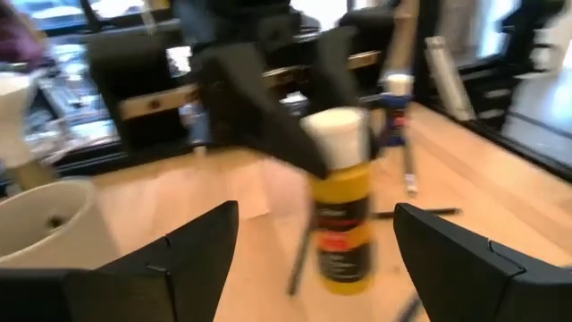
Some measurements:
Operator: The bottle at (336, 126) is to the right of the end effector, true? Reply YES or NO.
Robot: YES
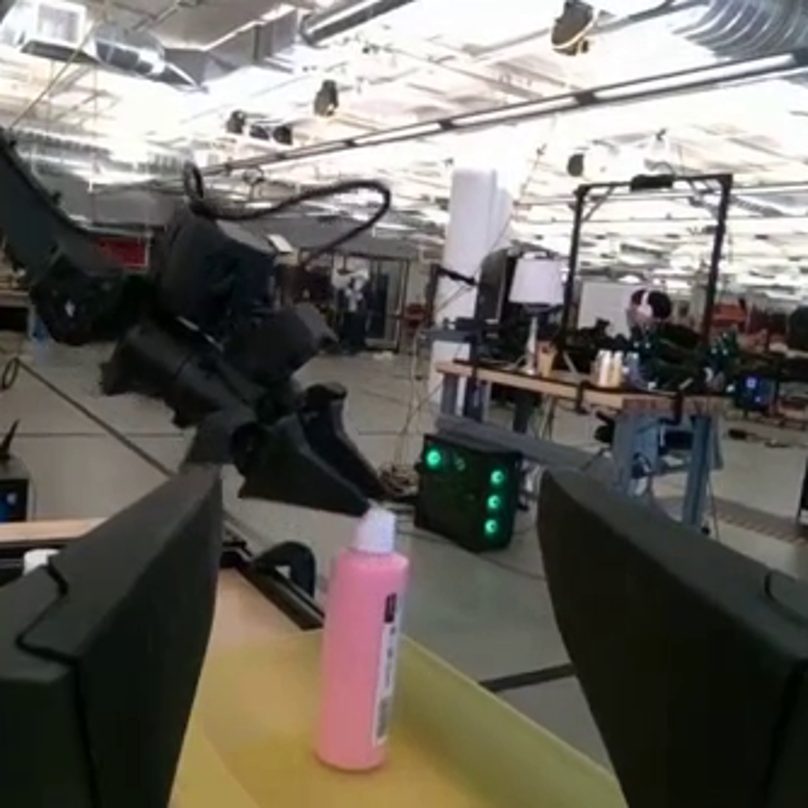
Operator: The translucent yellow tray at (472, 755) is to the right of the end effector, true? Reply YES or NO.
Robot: YES
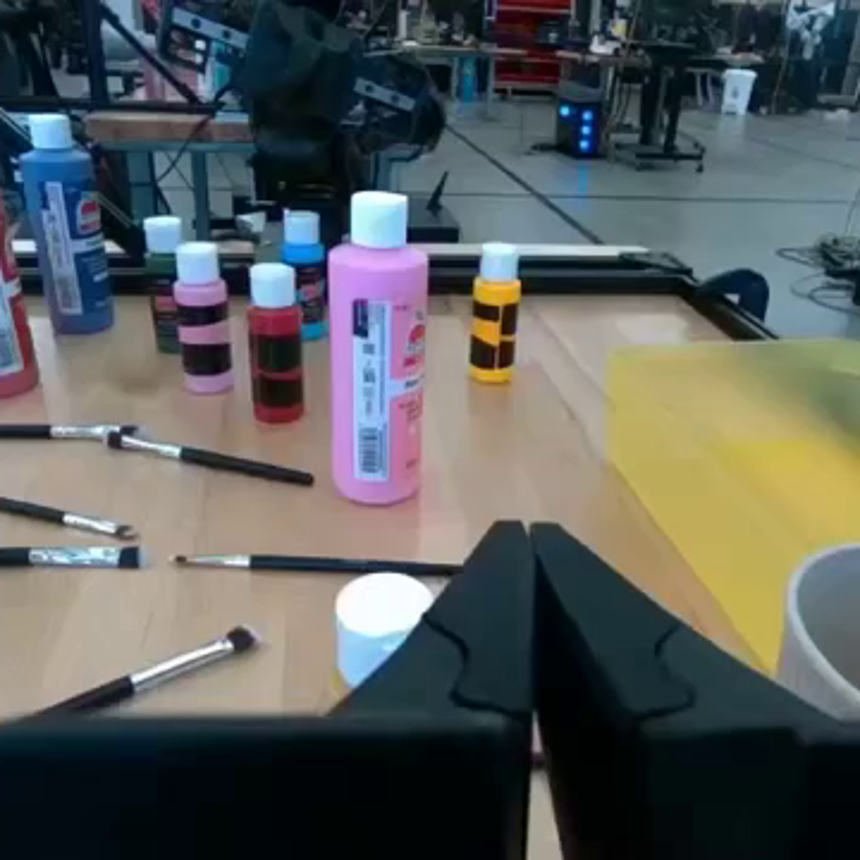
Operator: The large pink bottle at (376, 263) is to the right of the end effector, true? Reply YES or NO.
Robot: NO
